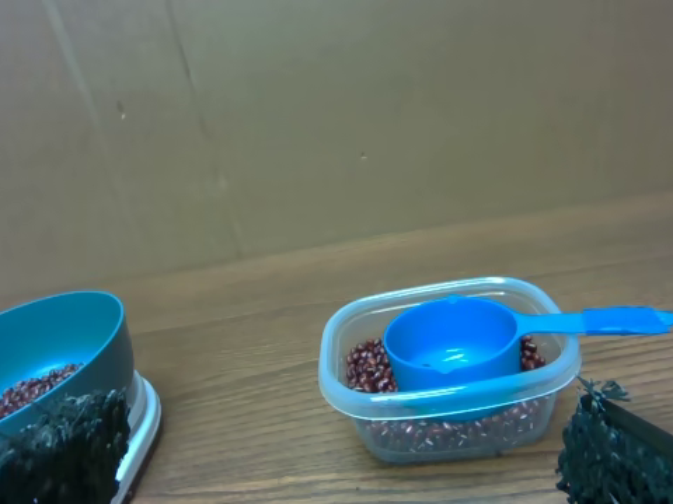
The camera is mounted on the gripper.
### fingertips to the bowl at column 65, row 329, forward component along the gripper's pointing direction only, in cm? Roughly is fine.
approx. 25 cm

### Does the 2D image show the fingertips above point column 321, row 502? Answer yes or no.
yes

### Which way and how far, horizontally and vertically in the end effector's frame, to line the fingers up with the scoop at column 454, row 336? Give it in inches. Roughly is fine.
right 3 in, down 5 in

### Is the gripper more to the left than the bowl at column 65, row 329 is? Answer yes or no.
no

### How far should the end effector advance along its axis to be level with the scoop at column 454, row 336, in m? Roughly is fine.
approx. 0.21 m

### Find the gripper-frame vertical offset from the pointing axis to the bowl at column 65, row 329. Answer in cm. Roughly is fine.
down 15 cm

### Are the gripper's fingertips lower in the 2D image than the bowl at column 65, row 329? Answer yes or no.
yes

